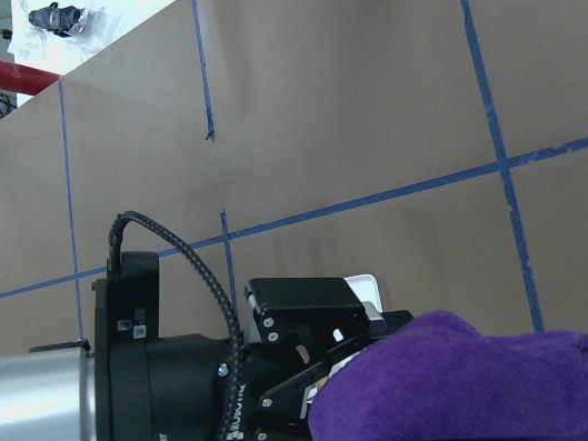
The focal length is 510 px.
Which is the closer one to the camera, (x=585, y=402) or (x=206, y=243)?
(x=585, y=402)

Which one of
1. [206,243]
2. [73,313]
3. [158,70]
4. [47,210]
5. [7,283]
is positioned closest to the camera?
[206,243]

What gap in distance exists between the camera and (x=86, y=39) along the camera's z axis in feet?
3.783

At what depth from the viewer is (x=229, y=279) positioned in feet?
2.476

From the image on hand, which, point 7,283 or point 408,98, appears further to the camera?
point 7,283

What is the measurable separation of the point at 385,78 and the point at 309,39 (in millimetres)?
132

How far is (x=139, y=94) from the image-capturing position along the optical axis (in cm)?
89.6

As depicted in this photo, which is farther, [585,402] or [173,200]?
[173,200]

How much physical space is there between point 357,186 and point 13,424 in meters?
0.466

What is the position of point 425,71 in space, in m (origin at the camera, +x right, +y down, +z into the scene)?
(0.149, -0.169, 0.576)

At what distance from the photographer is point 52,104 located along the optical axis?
1074mm

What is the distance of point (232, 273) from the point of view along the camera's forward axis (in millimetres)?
750

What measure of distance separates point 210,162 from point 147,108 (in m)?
0.187

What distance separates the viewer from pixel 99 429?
0.239 meters

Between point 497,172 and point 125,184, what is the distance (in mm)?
640

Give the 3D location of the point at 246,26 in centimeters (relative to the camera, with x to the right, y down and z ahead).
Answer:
(-7.0, -28.4, 74.5)

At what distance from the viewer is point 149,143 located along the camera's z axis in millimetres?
876

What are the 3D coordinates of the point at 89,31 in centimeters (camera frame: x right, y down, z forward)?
(-45.6, -42.2, 114.9)

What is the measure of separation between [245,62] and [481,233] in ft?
1.376

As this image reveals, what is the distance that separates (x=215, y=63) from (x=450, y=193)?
425 mm

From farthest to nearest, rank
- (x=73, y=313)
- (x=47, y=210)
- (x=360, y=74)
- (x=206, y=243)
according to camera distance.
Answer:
(x=47, y=210), (x=73, y=313), (x=206, y=243), (x=360, y=74)

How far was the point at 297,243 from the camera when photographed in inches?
26.82

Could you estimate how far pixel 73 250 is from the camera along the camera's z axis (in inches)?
39.75
